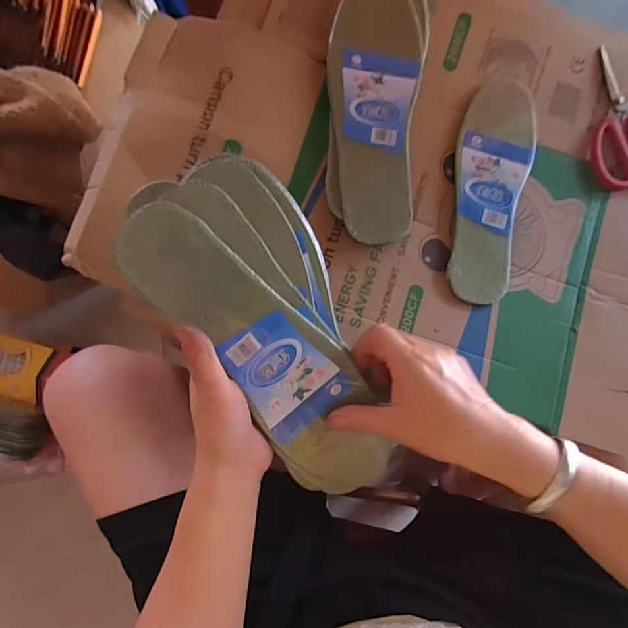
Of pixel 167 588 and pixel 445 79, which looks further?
pixel 445 79

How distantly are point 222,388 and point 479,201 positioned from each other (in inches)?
11.80

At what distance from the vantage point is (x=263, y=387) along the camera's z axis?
0.315 metres

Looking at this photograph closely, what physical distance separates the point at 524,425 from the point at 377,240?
196 mm

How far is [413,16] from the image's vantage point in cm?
44.8

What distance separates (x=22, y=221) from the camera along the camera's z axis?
57.0cm

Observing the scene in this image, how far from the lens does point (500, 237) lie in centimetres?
42.6

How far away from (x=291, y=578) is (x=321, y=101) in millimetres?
452

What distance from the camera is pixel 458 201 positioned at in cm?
42.1

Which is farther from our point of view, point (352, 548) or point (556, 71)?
point (352, 548)

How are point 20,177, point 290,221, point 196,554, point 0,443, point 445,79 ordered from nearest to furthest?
point 196,554
point 290,221
point 445,79
point 20,177
point 0,443

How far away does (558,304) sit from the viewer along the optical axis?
0.417 meters

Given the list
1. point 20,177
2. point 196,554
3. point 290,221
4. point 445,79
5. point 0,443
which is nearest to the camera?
point 196,554

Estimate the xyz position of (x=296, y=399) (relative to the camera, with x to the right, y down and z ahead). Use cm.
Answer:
(-1.4, 6.7, 32.3)

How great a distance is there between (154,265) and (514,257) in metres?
0.325

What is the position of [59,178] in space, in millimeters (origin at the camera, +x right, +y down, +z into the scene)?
(-304, -157, 524)

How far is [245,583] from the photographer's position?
0.308m

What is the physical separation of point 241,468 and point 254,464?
0.66 inches

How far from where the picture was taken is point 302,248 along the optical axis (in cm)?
33.0

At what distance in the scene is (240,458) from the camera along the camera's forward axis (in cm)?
28.9

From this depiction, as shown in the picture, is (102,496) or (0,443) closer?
(102,496)

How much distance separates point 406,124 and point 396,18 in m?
0.101

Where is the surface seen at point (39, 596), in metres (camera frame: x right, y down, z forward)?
(-0.608, 0.625, 0.853)
